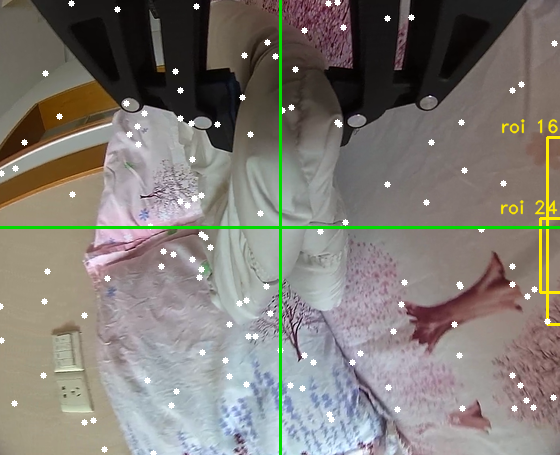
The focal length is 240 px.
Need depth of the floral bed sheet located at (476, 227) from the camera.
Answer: 4.2 inches
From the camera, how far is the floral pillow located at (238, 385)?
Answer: 9.4 inches
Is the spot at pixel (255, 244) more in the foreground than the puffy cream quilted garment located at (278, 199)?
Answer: No
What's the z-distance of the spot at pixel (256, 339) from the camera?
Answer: 10.3 inches
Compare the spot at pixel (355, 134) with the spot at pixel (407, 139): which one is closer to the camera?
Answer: The spot at pixel (407, 139)
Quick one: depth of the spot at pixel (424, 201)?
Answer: 5.6 inches
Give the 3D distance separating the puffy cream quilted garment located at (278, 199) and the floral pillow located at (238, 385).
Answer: 10.1 inches
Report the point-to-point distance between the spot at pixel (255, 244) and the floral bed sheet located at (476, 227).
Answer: 4.9 inches
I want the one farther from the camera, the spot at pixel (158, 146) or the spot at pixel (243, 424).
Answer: The spot at pixel (158, 146)
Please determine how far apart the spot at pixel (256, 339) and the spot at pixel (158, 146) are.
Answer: 17.8 inches
